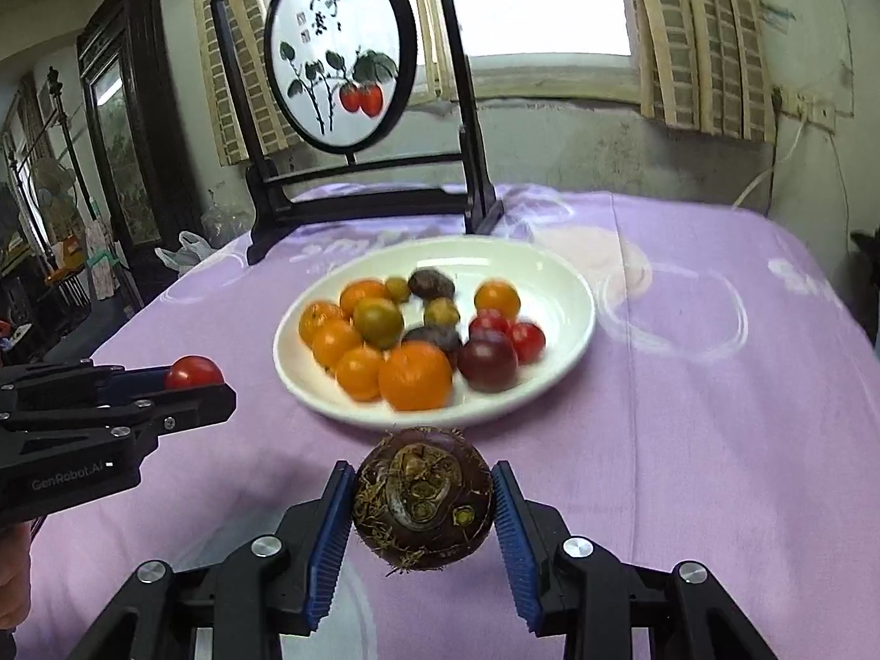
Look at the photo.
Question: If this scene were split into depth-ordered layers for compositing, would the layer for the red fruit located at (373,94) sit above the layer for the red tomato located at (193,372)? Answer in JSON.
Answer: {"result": "no"}

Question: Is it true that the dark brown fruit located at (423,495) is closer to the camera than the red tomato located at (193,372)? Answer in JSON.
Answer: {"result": "yes"}

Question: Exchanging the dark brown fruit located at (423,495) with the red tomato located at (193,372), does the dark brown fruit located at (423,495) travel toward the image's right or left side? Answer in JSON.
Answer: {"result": "left"}

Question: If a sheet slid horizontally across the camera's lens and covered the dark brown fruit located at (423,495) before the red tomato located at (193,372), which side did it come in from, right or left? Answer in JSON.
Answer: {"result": "right"}

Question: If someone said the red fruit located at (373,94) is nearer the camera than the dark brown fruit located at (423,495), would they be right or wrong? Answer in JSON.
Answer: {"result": "wrong"}

